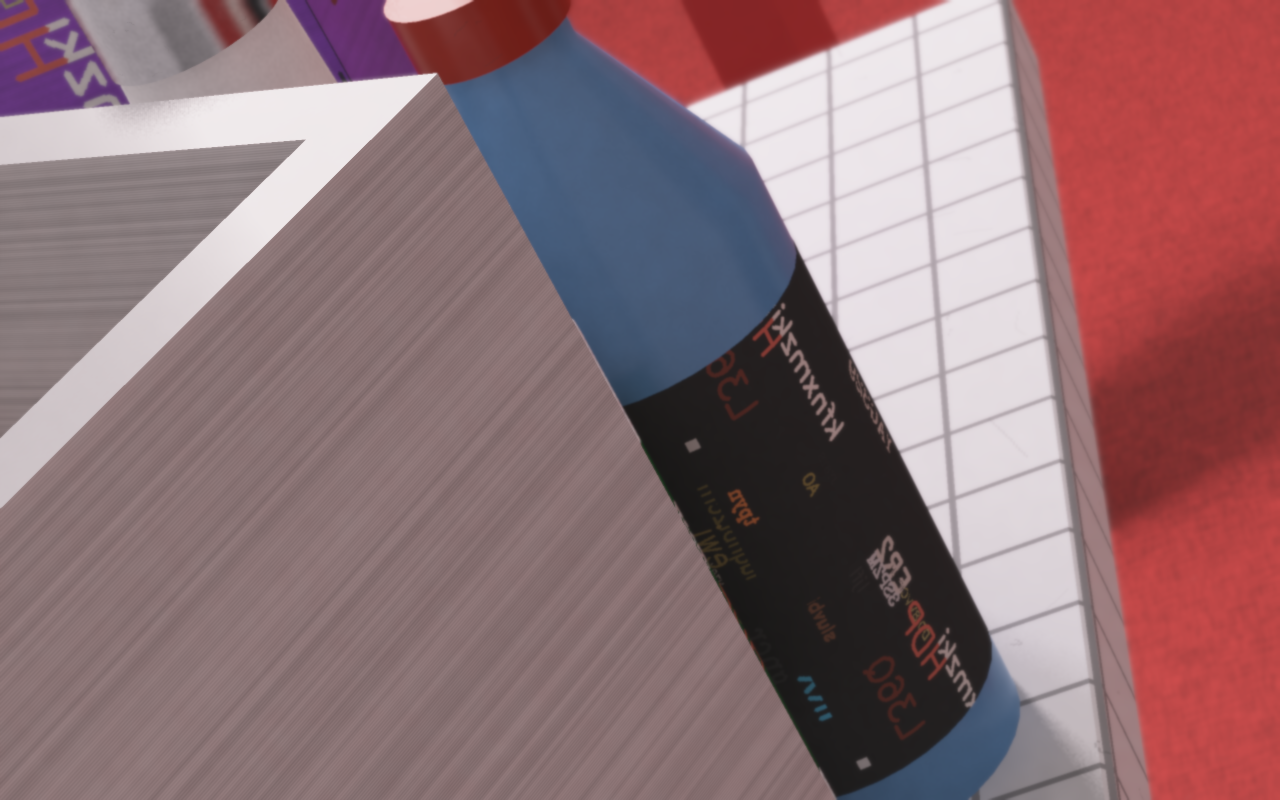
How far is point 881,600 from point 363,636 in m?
0.199

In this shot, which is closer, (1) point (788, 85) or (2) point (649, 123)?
(2) point (649, 123)

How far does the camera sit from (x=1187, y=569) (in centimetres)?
199.6

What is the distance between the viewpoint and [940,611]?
599mm

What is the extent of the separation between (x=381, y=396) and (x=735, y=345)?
15.9 cm

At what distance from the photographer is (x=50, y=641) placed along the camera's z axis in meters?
0.368

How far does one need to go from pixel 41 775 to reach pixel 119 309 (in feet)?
0.381

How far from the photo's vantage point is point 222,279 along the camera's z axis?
38.9cm

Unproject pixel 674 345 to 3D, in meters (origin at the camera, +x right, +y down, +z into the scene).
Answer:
(0.006, -0.009, 0.552)

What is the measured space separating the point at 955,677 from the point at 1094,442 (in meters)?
0.150

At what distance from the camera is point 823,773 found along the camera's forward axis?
598mm

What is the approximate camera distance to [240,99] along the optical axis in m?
0.438

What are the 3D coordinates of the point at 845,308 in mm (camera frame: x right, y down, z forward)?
(51, -23, 788)

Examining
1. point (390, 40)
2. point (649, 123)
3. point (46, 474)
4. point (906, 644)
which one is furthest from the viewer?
point (390, 40)

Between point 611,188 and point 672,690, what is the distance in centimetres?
12.7

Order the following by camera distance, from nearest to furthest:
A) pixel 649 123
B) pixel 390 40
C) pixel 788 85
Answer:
pixel 649 123 < pixel 390 40 < pixel 788 85

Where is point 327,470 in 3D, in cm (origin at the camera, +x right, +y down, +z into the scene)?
(-3.9, 0.9, 39.9)

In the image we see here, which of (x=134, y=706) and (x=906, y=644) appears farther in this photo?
(x=906, y=644)

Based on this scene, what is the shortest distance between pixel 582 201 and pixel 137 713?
19.0 centimetres

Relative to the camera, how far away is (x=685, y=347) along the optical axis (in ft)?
1.815

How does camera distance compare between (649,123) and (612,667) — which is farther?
(649,123)

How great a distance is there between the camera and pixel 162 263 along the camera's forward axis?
0.454m

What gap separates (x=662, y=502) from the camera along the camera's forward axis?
0.445m
